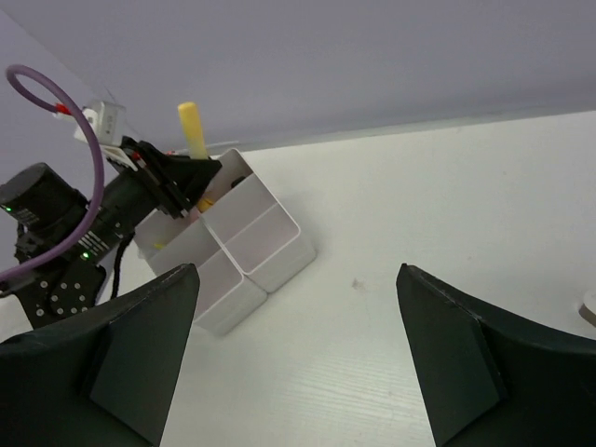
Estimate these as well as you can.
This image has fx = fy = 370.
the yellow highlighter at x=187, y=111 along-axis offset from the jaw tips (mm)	299
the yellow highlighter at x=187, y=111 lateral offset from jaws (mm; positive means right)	-129
